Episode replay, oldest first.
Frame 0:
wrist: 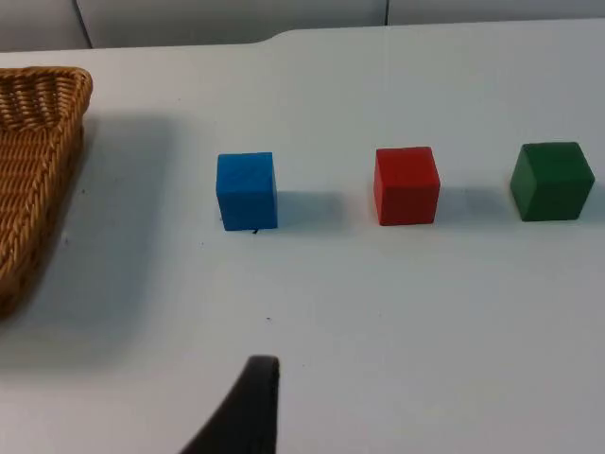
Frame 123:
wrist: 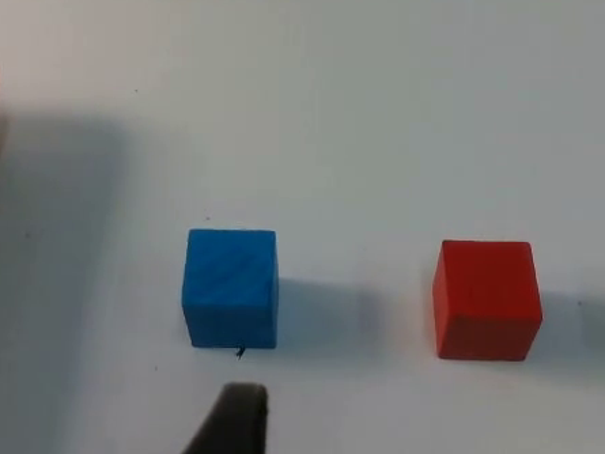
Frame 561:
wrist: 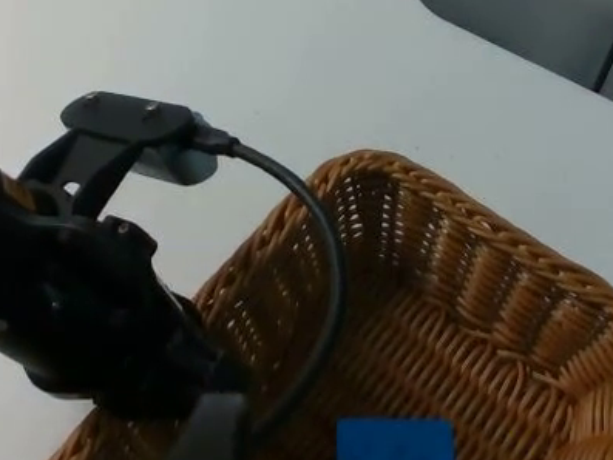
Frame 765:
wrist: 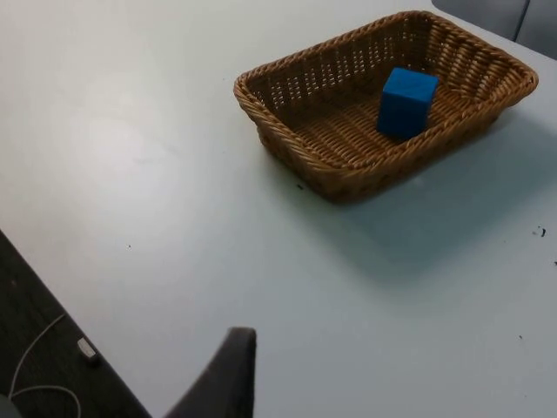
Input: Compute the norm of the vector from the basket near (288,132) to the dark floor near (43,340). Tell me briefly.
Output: Looks like 39.8 inches.
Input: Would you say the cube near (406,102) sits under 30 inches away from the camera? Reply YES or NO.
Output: YES.
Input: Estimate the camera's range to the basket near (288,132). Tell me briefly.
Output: Somewhere near 18.9 inches.
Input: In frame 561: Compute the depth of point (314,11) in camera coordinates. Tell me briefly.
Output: Its depth is about 22.2 inches.
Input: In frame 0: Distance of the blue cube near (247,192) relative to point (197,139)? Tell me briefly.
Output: About 5.9 inches.
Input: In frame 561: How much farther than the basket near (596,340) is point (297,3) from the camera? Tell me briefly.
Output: 5.9 inches more distance.
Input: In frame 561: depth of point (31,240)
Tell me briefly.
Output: I'd estimate 12.1 inches.
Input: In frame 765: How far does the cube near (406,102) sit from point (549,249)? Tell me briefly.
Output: I'd say 7.5 inches.
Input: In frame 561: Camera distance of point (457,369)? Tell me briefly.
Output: 17.7 inches or so.
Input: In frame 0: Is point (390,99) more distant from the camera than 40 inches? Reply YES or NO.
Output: NO.
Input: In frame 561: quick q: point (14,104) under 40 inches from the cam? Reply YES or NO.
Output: YES.
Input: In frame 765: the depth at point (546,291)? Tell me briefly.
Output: About 17.8 inches.
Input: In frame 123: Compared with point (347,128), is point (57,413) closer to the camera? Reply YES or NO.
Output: YES.
